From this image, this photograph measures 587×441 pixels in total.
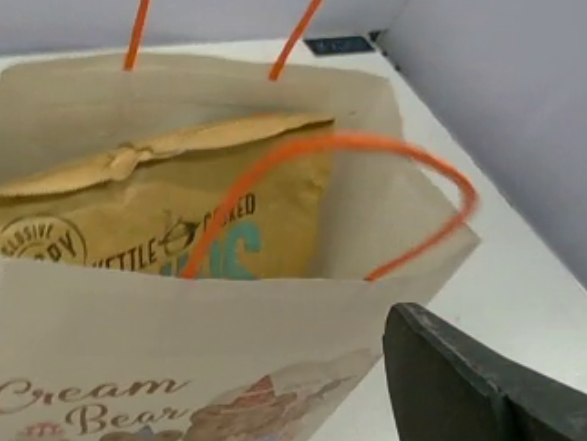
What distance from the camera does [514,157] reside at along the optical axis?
905 mm

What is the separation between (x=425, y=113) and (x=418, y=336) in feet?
2.656

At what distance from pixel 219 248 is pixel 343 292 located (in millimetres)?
93

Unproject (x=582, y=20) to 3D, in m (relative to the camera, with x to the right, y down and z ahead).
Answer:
(0.310, -0.216, 0.816)

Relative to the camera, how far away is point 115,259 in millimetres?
307

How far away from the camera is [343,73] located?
14.63 inches

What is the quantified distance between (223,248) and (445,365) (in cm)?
25.5

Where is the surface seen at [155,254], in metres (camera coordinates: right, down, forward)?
(-0.063, 0.016, 0.325)

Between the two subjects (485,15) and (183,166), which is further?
(485,15)

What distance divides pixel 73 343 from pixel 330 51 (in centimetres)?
70.4

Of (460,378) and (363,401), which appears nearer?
(460,378)

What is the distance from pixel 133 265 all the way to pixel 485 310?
490mm

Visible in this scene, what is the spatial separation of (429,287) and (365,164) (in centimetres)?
8.7

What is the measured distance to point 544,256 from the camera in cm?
82.4

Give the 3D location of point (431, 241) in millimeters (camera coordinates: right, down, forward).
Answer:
(63, 10, 340)

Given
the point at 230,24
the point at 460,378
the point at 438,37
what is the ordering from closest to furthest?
the point at 460,378, the point at 230,24, the point at 438,37

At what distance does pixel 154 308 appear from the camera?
0.263m

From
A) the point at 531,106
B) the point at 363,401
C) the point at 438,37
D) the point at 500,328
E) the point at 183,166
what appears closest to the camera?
the point at 183,166

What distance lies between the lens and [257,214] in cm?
37.3

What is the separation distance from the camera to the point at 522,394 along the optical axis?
9.7 cm

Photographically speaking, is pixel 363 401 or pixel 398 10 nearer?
pixel 363 401

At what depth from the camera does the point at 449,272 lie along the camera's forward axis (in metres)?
0.327

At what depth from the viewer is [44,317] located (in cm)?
24.8
